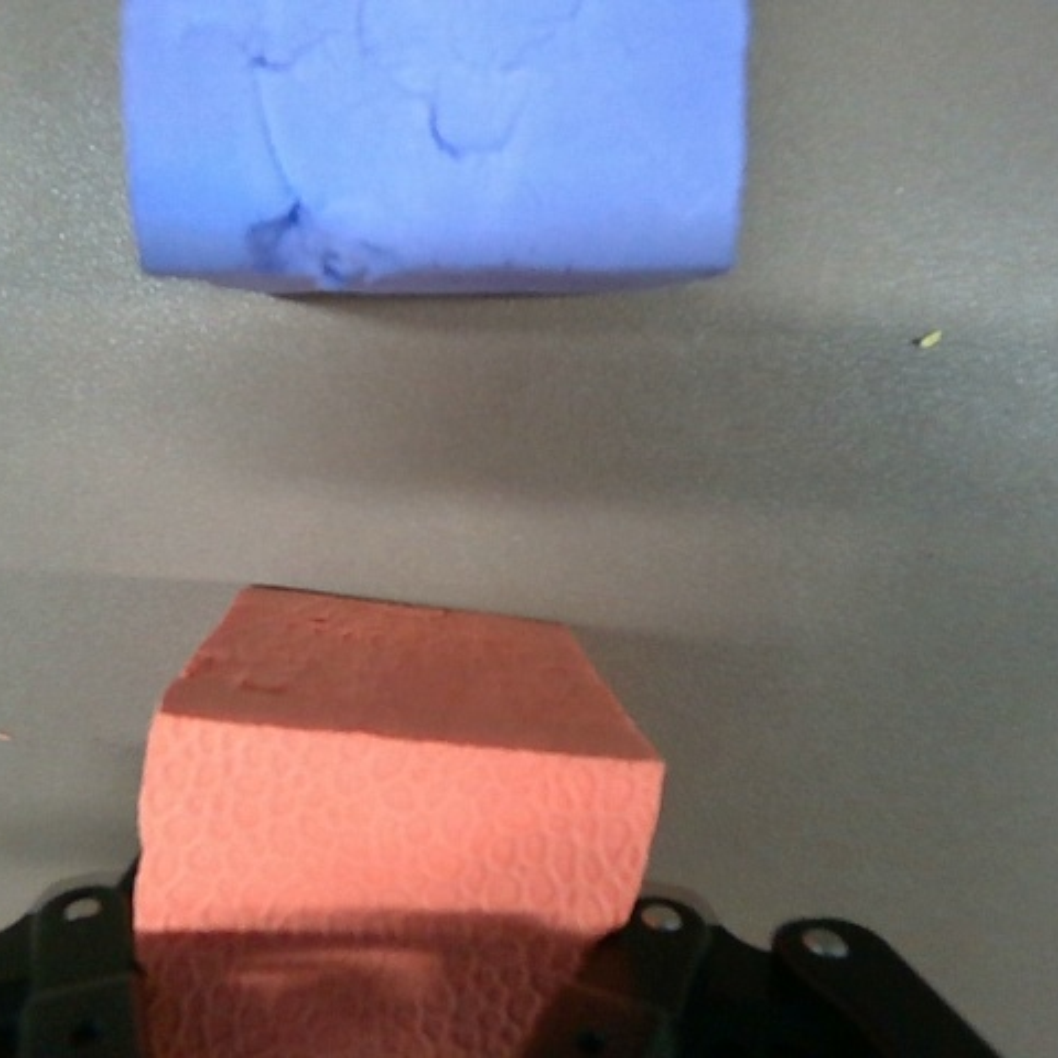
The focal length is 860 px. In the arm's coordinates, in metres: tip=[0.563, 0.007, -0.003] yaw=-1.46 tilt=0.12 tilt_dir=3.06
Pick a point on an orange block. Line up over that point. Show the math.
Orange block: pixel (397, 818)
Going straight down, the gripper lands at: (385, 846)
Error right in the image ≈ 0.007 m
Error up in the image ≈ 0.039 m
Image right, in the arm's axes = (cos(yaw), sin(yaw)) = (cos(-1.46), sin(-1.46)) = (0.111, -0.994)
Image up, in the arm's axes = (-sin(yaw), cos(yaw)) = (0.994, 0.111)
Move = error right · image right + error up · image up = 0.007 · (0.111, -0.994) + 0.039 · (0.994, 0.111) = (0.040, -0.003) m
Target = tip + move = (0.563, 0.007) + (0.040, -0.003) = (0.603, 0.004) m
Distance to move = √(0.040² + (-0.003)²) = 0.040 m
Already lined up (within 0.02 m)? 0.040 ≥ 0.02, so no
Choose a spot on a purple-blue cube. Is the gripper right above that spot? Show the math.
Purple-blue cube: pixel (435, 133)
Going straight down, the gripper lands at: (385, 846)
Error right in the image ≈ 0.014 m
Error up in the image ≈ 0.116 m
Image right, in the arm's axes = (cos(yaw), sin(yaw)) = (cos(-1.46), sin(-1.46)) = (0.111, -0.994)
Image up, in the arm's axes = (-sin(yaw), cos(yaw)) = (0.994, 0.111)
Move = error right · image right + error up · image up = 0.014 · (0.111, -0.994) + 0.116 · (0.994, 0.111) = (0.117, -0.001) m
Target = tip + move = (0.563, 0.007) + (0.117, -0.001) = (0.680, 0.006) m
Distance to move = √(0.117² + (-0.001)²) = 0.117 m
Lined up (within 0.02 m)? 0.117 ≥ 0.02, so no
